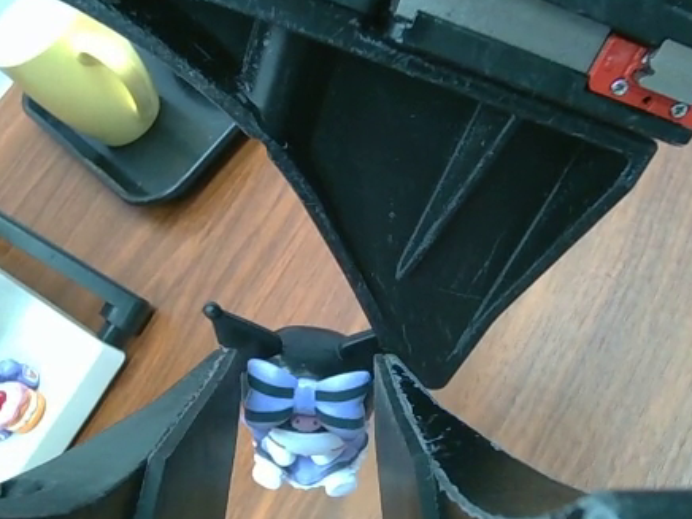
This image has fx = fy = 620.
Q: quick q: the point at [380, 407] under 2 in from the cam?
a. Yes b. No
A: b. No
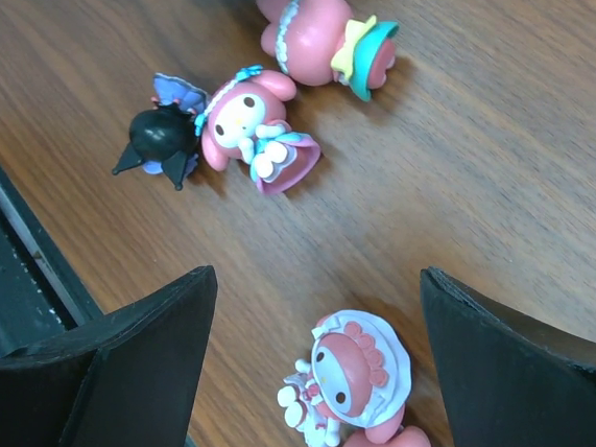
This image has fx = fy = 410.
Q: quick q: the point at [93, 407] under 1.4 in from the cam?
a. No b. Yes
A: a. No
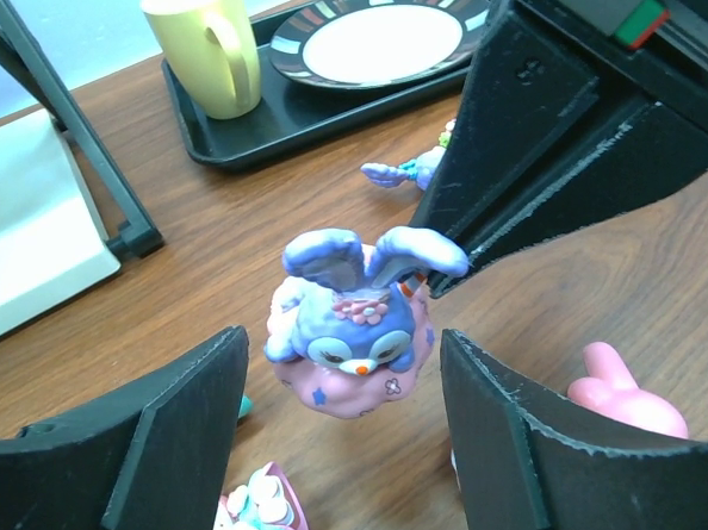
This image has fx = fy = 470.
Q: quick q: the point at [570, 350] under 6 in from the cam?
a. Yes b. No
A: b. No
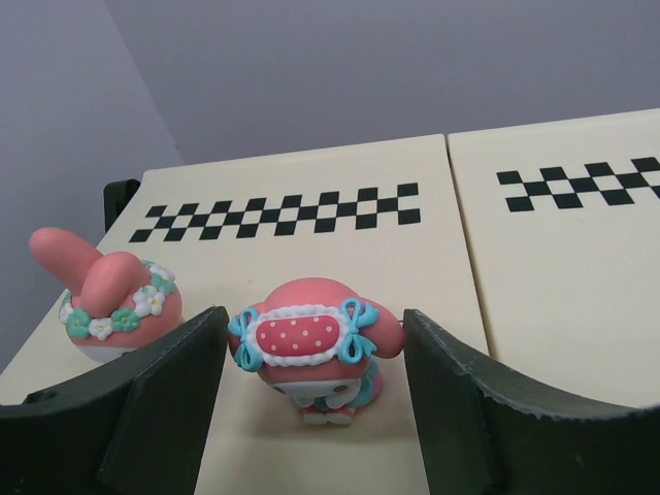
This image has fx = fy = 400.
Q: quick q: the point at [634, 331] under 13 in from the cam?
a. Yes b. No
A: a. Yes
